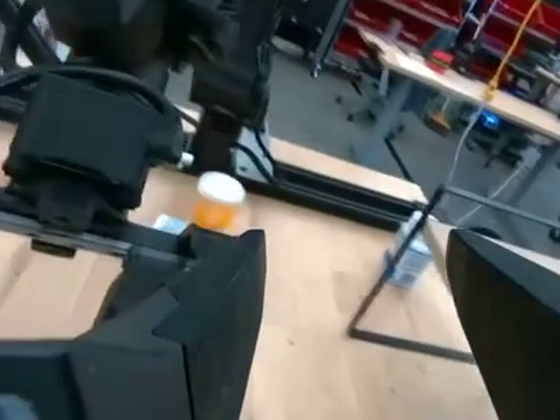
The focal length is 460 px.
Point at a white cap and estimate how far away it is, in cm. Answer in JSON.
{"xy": [219, 187], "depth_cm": 44.4}
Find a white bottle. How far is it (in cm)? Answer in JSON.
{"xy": [415, 262], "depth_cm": 52.3}
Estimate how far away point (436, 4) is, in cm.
412.6
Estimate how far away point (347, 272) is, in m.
0.526
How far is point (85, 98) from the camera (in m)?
0.179
